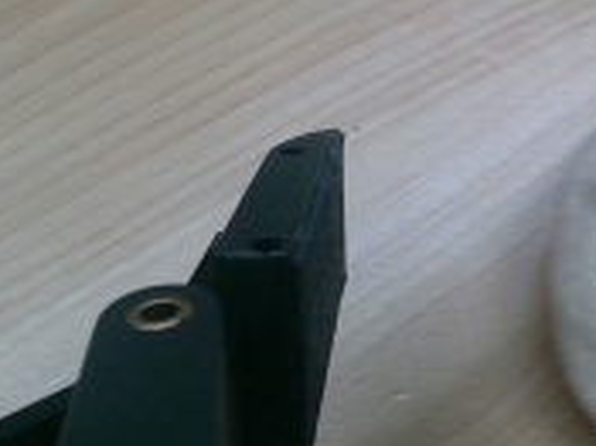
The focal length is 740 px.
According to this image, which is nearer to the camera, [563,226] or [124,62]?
[563,226]

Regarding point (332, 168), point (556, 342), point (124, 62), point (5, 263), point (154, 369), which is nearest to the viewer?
point (154, 369)

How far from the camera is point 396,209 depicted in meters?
0.160

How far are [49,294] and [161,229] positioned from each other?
2.5cm

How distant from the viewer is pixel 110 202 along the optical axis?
0.167 meters

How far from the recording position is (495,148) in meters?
0.164

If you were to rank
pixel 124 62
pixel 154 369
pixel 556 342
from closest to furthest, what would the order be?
1. pixel 154 369
2. pixel 556 342
3. pixel 124 62

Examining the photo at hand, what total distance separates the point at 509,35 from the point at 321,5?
1.94 inches

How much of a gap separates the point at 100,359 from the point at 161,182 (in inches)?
4.07

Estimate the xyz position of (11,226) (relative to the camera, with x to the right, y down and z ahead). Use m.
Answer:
(-0.059, 0.000, 0.167)

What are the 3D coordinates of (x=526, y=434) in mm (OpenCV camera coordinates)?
(42, 39, 135)

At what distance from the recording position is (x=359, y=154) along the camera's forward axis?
167mm

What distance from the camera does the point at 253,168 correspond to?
168 millimetres

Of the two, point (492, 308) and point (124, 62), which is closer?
point (492, 308)

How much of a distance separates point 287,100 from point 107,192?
4.5 centimetres

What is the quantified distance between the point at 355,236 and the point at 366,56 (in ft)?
0.164

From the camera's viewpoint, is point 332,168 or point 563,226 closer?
point 332,168

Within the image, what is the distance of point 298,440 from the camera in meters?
0.083

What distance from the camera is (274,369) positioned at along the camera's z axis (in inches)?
3.17

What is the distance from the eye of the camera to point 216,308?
0.074m

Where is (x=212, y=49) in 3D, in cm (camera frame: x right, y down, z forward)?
(-2.1, -4.3, 18.6)

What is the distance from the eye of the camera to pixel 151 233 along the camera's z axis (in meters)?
0.163
